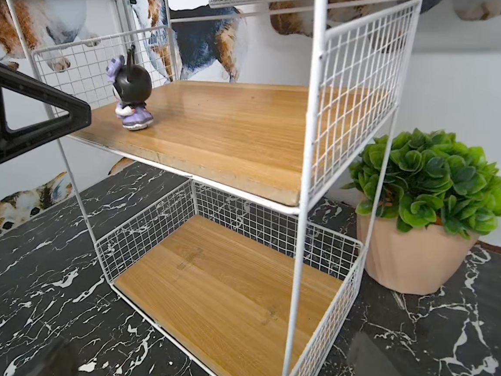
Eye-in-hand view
**Question:** The rack located at <314, 101>: left or right of the hand?
**Answer:** right

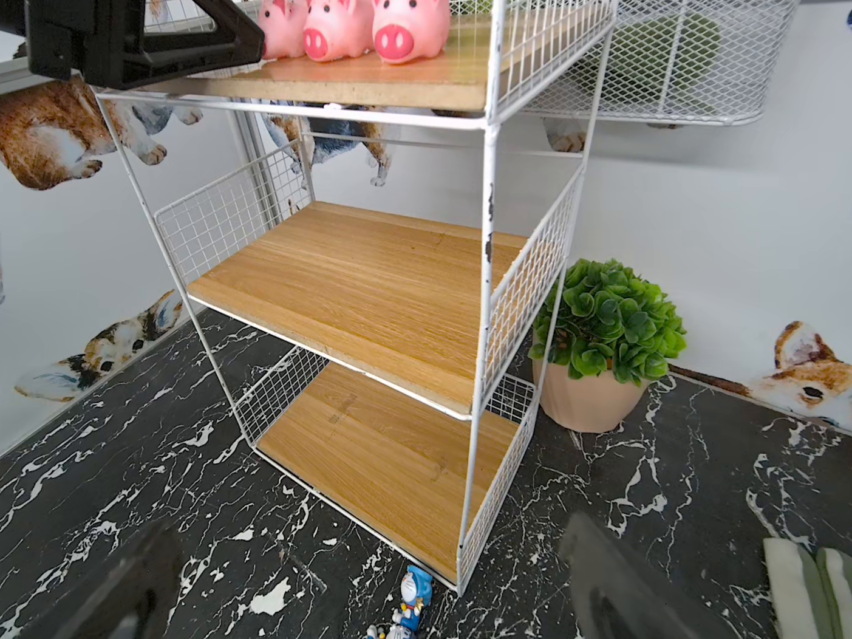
**Question:** The potted green plant located at <604, 328>: left or right of the hand?
**Answer:** right

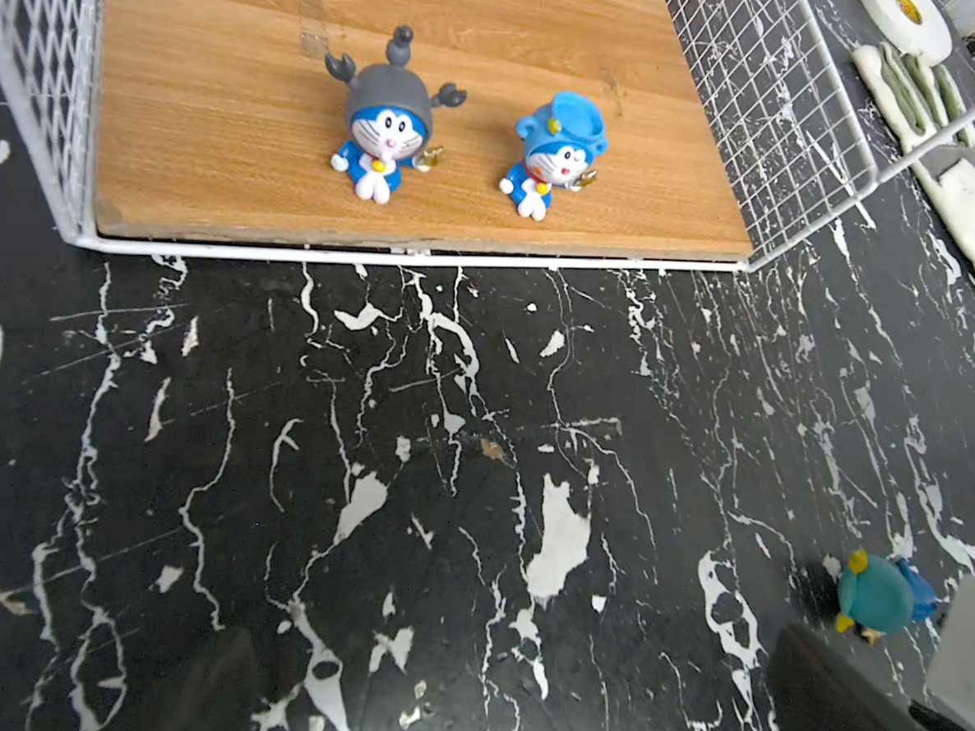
**Question:** The bottom board located at <223, 118>: left or right of the hand?
**Answer:** left

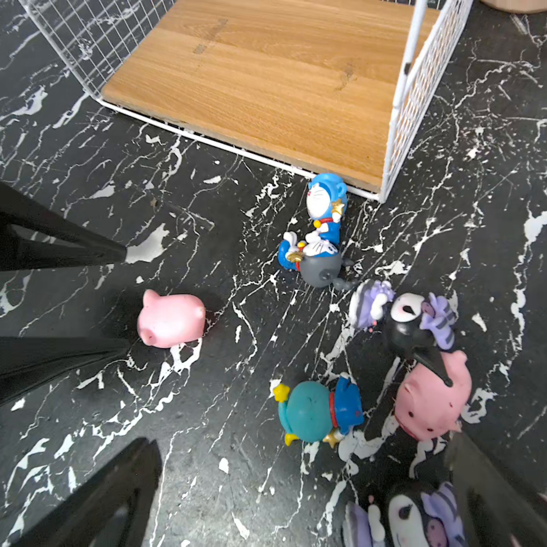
**Question:** The nearby pig located at <432, 402>: left or right of the hand?
**Answer:** right

